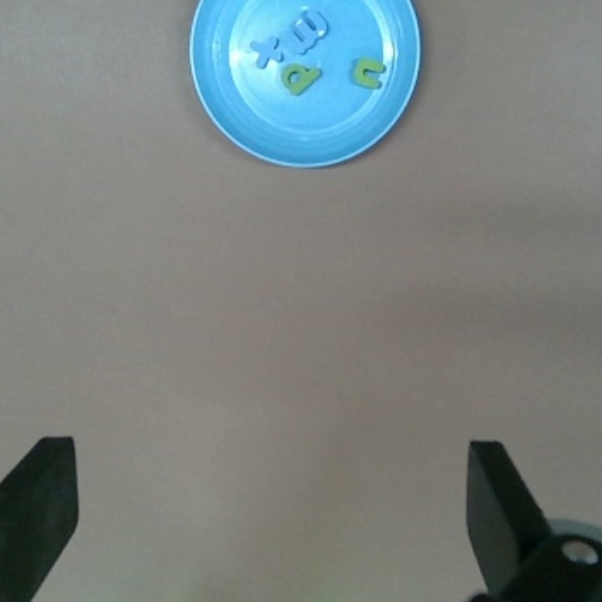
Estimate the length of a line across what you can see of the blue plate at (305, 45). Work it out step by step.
Real size ~ 19.9 cm
Edge pixels: (190, 49), (419, 49)
Size in pixels = 419 - 190 = 229 px
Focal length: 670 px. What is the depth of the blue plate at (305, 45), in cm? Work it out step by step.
Depth = focal length * real size / size in pixels = 670 * 19.9 / 229 = 58.2 cm
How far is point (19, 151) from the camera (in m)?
0.619
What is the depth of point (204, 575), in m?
0.685
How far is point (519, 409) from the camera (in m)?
0.646
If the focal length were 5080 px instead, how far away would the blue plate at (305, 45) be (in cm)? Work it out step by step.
Depth = focal length * real size / size in pixels = 5080 * 19.9 / 229 = 441.4 cm
